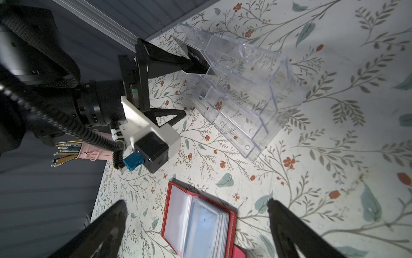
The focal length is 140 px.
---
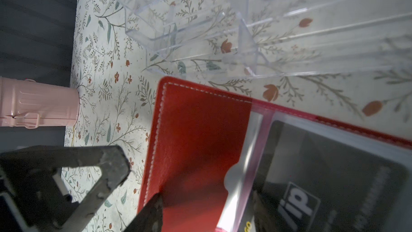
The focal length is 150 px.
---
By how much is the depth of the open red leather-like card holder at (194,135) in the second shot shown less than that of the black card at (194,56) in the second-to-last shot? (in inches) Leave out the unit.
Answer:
5.0
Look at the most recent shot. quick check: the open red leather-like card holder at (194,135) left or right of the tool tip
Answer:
left
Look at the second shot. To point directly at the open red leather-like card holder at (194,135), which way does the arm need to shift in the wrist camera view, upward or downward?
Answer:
up
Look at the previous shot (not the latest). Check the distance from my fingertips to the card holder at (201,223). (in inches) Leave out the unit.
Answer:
6.7
